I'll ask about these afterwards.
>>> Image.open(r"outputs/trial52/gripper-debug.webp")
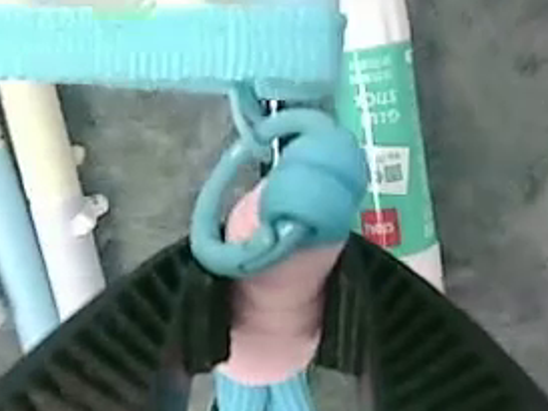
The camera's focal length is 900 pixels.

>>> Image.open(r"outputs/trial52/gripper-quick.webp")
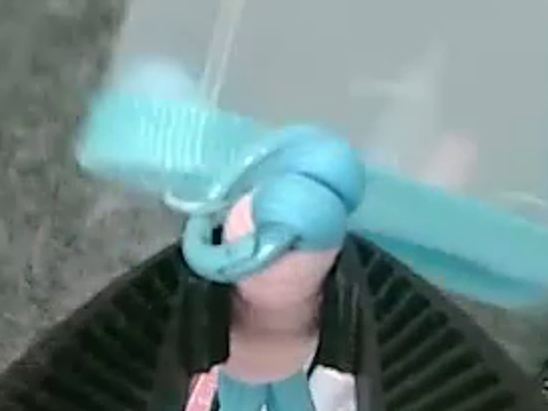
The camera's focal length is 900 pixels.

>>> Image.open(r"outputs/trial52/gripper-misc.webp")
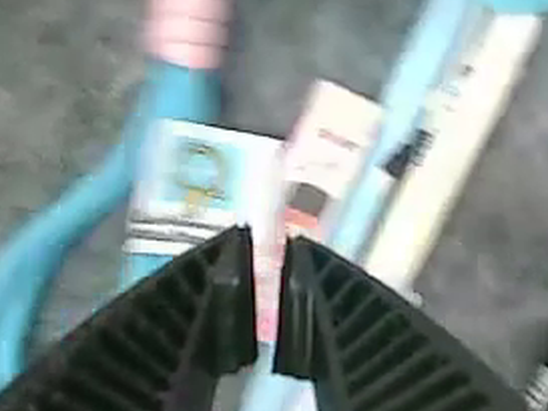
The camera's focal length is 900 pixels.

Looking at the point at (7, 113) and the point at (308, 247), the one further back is the point at (7, 113).
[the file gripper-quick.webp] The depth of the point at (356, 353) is 11.9 centimetres.
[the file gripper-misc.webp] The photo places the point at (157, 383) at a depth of 10.5 centimetres.
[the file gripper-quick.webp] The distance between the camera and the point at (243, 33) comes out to 24.2 centimetres.
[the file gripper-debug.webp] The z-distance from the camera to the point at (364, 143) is 20.8 centimetres.
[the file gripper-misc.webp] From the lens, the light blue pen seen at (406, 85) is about 21.9 centimetres away.
